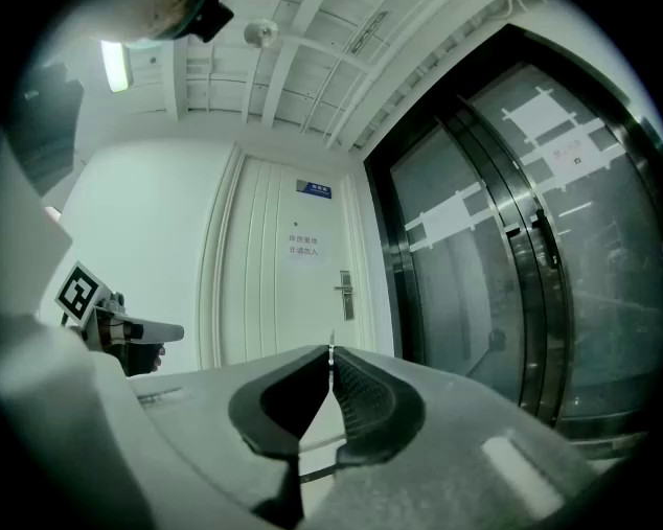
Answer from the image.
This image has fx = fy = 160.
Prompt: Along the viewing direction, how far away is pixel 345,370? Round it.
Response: 0.09 meters

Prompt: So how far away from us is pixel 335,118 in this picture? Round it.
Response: 1.11 meters

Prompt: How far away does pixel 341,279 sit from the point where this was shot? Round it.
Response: 1.04 meters

